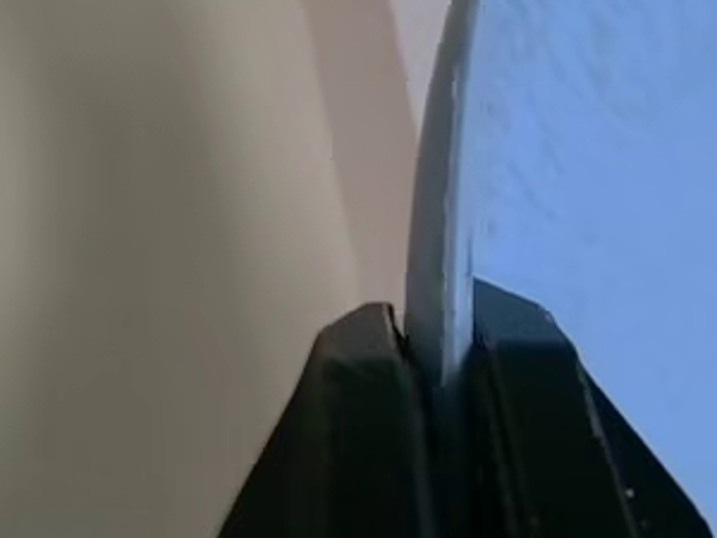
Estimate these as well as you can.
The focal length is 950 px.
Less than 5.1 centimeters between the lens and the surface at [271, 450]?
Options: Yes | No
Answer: No
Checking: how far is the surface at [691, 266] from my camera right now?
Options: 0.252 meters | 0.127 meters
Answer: 0.127 meters
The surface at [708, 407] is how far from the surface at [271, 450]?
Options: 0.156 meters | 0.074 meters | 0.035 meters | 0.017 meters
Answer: 0.074 meters
